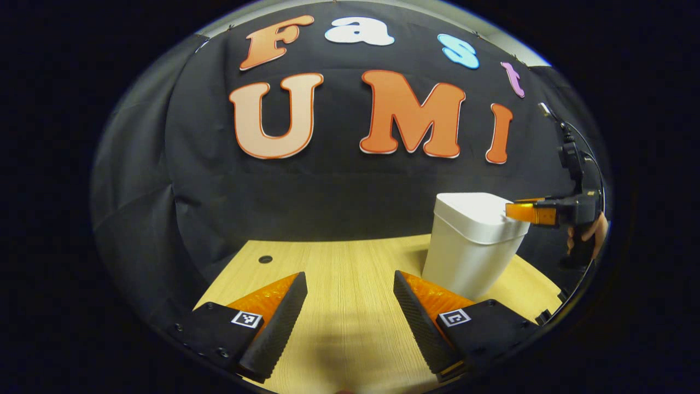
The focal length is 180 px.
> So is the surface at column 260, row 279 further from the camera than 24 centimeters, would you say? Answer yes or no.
Yes.
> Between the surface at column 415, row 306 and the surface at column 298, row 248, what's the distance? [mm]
Looks like 588 millimeters.
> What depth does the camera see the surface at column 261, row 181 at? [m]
Roughly 0.49 meters from the viewpoint.
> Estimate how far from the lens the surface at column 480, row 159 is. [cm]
Somewhere near 55 centimeters.
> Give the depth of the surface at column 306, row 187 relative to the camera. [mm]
Around 523 millimeters.
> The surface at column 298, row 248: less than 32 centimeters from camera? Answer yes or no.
No.
